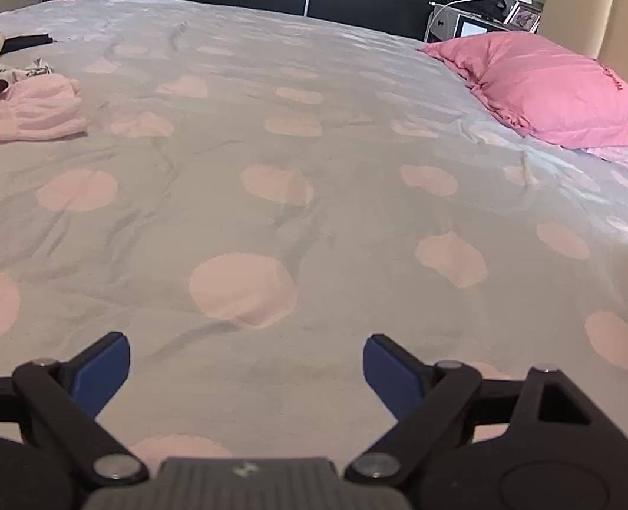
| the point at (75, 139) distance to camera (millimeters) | 403 |
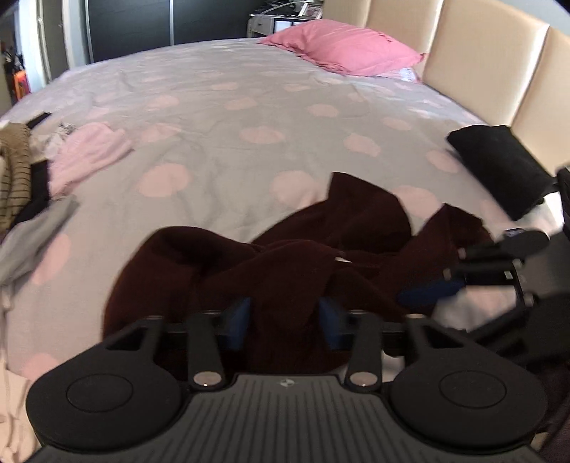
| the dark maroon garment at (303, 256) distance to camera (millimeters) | 180 |
